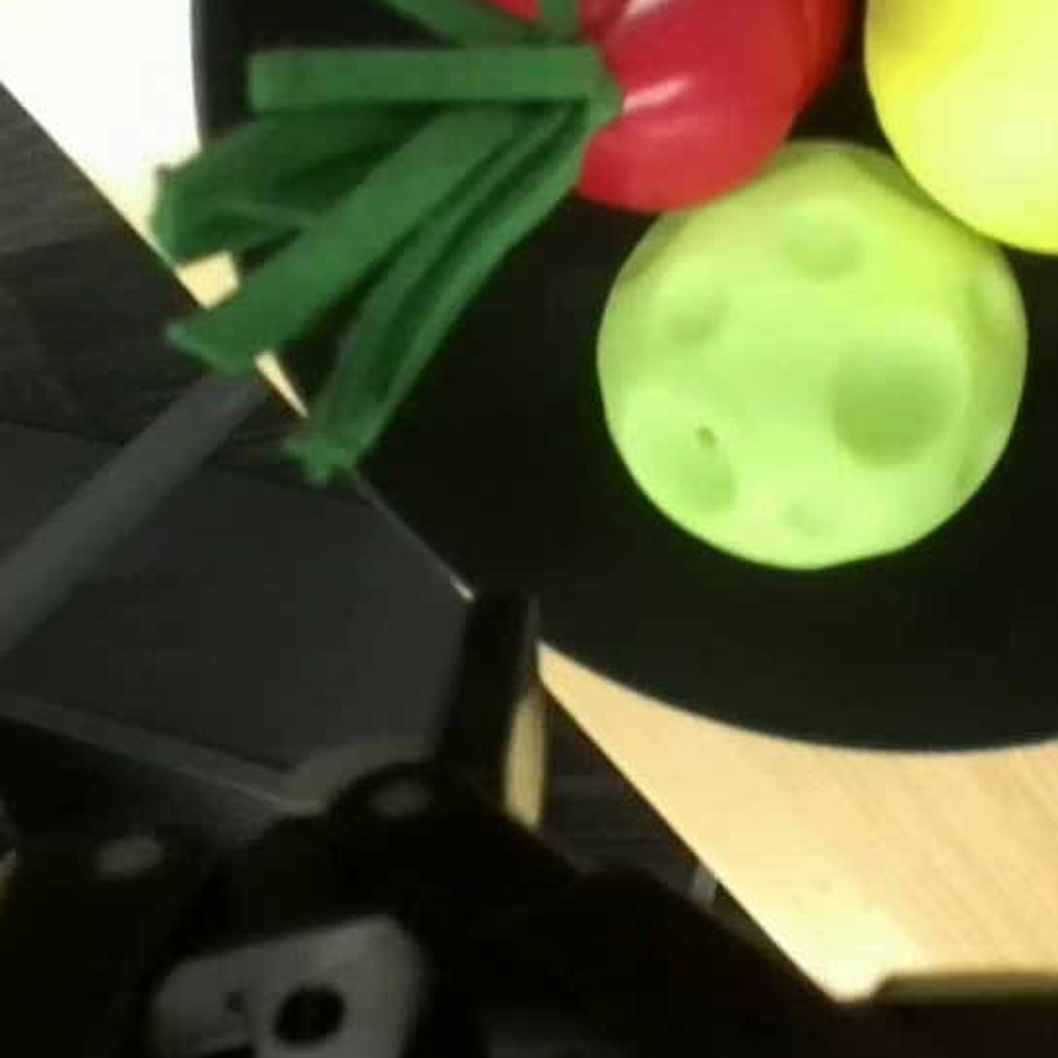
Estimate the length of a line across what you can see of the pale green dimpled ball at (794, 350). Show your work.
Real size ≈ 6.1 cm
Edge pixels: (651, 229), (969, 499)
Size in pixels = √((969 - 651)² + (499 - 229)²) = 417 px
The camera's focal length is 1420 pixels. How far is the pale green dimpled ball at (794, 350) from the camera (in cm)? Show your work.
Depth = focal length · real size / size in pixels = 1420 · 6.1 / 417 = 20.8 cm
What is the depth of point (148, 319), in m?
1.46
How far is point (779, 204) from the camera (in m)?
0.20
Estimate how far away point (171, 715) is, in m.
1.20
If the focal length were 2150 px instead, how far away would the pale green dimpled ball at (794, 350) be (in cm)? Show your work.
Depth = focal length · real size / size in pixels = 2150 · 6.1 / 417 = 31.5 cm
